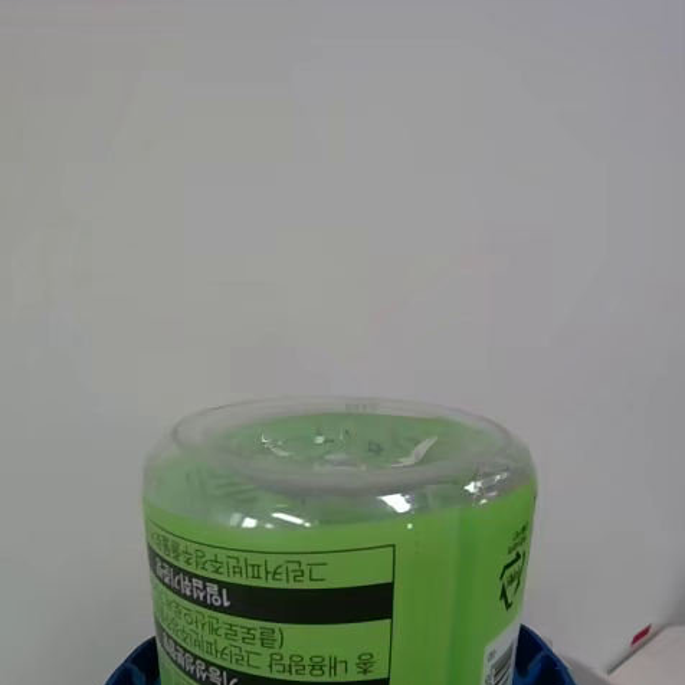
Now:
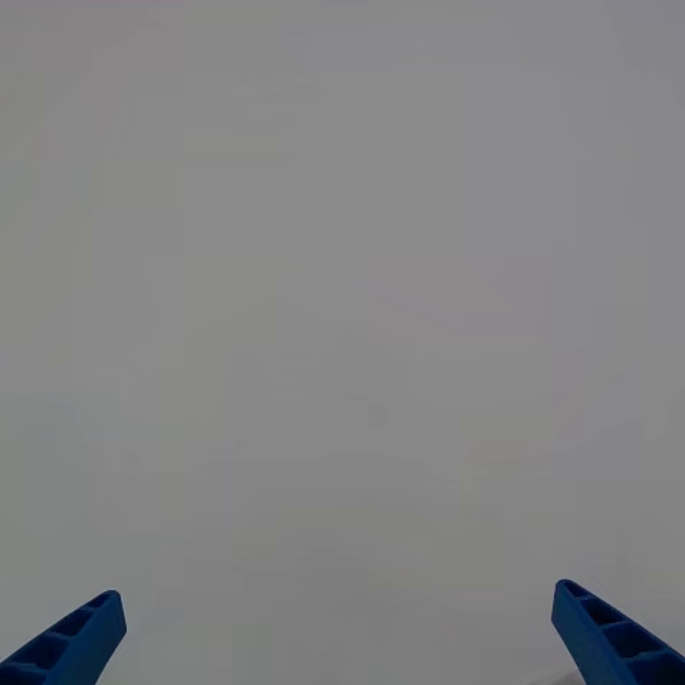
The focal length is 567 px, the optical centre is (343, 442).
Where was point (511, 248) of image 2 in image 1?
[387, 322]
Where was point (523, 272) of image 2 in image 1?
[397, 341]
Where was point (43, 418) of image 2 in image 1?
out of view
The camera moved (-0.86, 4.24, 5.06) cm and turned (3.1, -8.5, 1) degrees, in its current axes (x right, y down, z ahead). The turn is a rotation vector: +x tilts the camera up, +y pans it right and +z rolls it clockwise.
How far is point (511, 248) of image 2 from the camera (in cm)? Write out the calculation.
Match in image 1: (387, 322)
Lens distortion: small
Without the rotation = (387, 322) rotated by (-3.1, 8.5, -1) degrees = (470, 350)
Parallax in y = 350 - 248 = 102 px
Pixels from centre = 350 - 442 = -92 px
Depth = (focal length * move down - pixels from centre * move ahead) / parallax = (567 * 4.24 - (-92) * 5.06) / 102 = (2404.08 - (-465.52)) / 102 = 2869.6 / 102 = 28.1 cm
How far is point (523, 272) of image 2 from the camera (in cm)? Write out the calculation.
Match in image 1: (397, 341)
Lens distortion: small
Without the rotation = (397, 341) rotated by (-3.1, 8.5, -1) degrees = (481, 369)
Parallax in y = 369 - 272 = 97 px
Pixels from centre = 369 - 442 = -73 px
Depth = (focal length * move down - pixels from centre * move ahead) / parallax = (567 * 4.24 - (-73) * 5.06) / 97 = (2404.08 - (-369.38)) / 97 = 2773.46 / 97 = 28.6 cm
